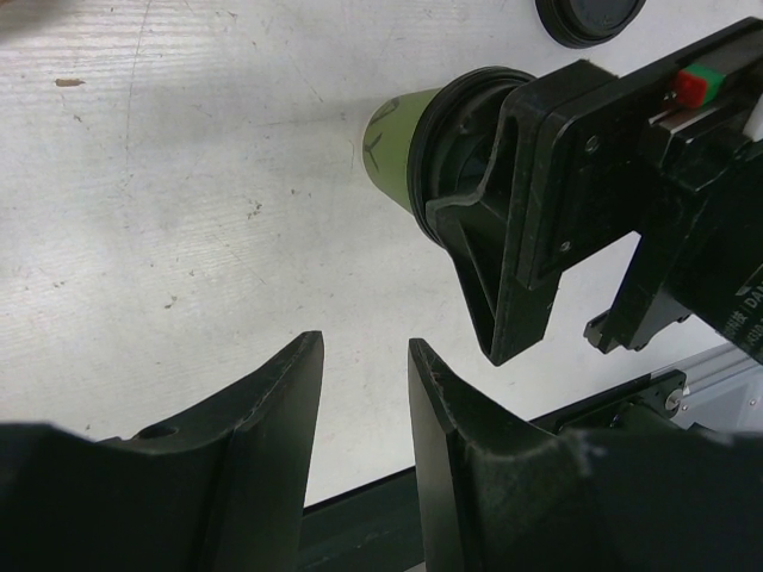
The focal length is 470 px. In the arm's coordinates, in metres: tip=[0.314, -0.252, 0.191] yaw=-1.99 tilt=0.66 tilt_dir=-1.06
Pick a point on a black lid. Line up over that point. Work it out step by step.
Black lid: pixel (576, 23)
Going straight down, the gripper lands at: (258, 225)
Offset right in the picture ≈ 0.220 m
Offset up in the picture ≈ 0.124 m
Picture right, in the arm's axes = (cos(yaw), sin(yaw)) = (cos(-1.99), sin(-1.99)) = (-0.407, -0.913)
Picture up, in the arm's axes = (-sin(yaw), cos(yaw)) = (0.913, -0.407)
Move = offset right × picture right + offset up × picture up = 0.220 × (-0.407, -0.913) + 0.124 × (0.913, -0.407) = (0.024, -0.251) m
Target = tip + move = (0.314, -0.252) + (0.024, -0.251) = (0.338, -0.503) m
Distance to move = √(0.024² + (-0.251)²) = 0.252 m
Lined up already (within 0.02 m)? 0.252 ≥ 0.02, so no
